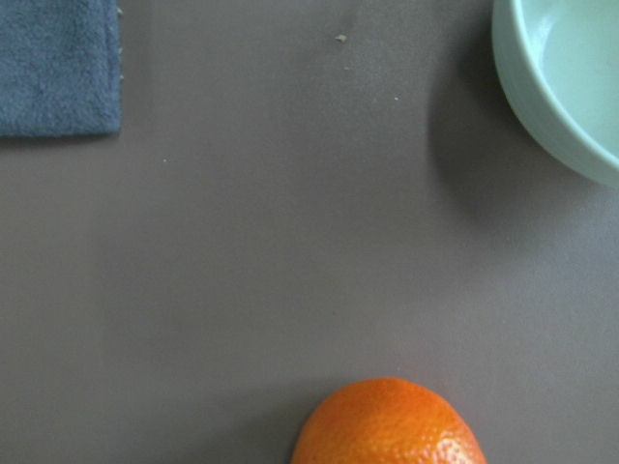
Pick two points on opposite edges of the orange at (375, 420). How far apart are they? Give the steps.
Real size ≈ 5.6 cm
Edge pixels: (308, 420), (463, 420)
Apparent size = 463 - 308 = 155 px
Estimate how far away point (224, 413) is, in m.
0.187
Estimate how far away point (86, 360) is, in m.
0.187
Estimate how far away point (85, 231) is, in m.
0.189
